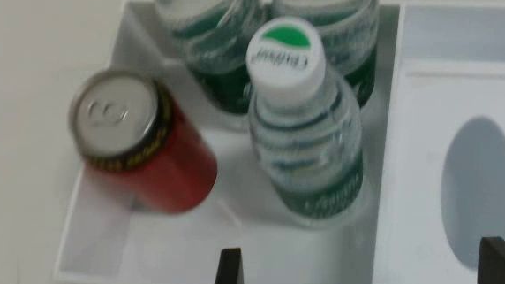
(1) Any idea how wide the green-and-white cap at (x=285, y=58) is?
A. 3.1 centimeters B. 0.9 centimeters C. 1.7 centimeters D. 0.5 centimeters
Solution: A. 3.1 centimeters
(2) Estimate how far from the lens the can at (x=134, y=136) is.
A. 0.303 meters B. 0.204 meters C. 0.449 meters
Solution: A. 0.303 meters
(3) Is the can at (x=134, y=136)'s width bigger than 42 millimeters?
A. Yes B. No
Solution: A. Yes
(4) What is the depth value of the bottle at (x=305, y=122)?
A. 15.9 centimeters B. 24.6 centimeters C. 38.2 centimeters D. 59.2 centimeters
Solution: B. 24.6 centimeters
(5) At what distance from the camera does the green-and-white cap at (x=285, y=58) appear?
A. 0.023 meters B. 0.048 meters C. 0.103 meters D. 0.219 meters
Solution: D. 0.219 meters
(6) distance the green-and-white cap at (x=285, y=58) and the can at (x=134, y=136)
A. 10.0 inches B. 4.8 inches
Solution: B. 4.8 inches
